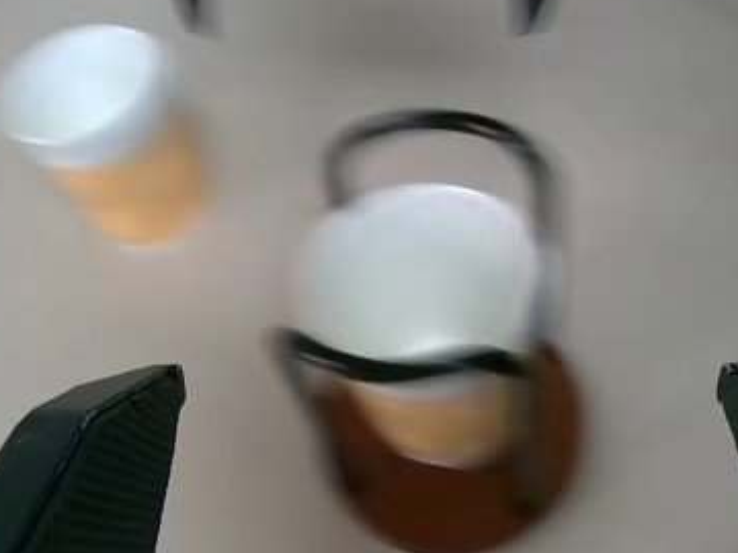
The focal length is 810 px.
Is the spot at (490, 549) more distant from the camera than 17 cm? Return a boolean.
True
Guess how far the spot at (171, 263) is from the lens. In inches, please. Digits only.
15.1
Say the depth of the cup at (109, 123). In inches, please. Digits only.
13.1
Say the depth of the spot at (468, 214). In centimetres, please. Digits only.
23.5
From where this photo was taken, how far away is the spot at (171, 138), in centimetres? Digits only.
36.5
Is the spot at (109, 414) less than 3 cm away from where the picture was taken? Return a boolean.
False
